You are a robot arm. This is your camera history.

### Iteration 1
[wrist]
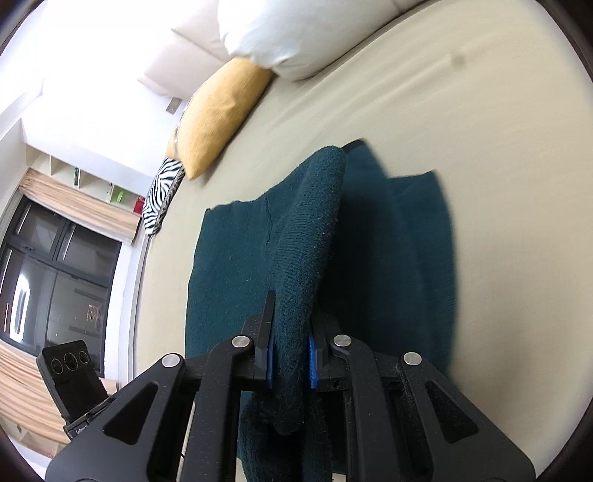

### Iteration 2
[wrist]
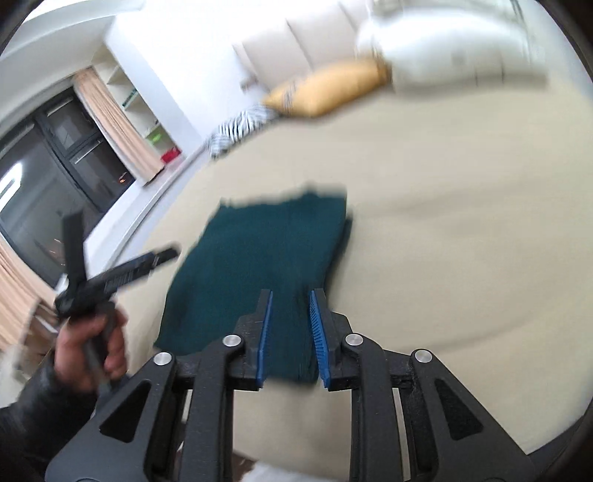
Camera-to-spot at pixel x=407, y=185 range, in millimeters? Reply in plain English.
Looks like 327 mm.
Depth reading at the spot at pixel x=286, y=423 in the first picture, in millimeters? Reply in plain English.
I'd say 69 mm.
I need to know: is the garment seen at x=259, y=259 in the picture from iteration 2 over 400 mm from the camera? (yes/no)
No.
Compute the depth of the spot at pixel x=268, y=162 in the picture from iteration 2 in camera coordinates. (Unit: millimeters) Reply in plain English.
It's roughly 635 mm from the lens.
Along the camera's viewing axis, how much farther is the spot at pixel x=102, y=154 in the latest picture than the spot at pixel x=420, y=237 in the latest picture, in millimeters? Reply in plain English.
1707 mm, approximately.
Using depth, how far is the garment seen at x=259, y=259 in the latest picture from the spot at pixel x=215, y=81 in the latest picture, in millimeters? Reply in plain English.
I get 2481 mm.
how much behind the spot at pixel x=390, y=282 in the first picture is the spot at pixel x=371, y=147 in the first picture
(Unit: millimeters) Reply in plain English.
About 86 mm.
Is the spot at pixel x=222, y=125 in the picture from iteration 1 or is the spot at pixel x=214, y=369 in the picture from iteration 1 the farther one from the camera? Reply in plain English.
Probably the spot at pixel x=222, y=125 in the picture from iteration 1.
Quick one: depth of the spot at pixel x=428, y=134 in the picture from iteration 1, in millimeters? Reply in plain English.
That's 178 mm.
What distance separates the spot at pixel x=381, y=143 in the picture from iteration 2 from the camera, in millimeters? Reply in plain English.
446 mm or so.
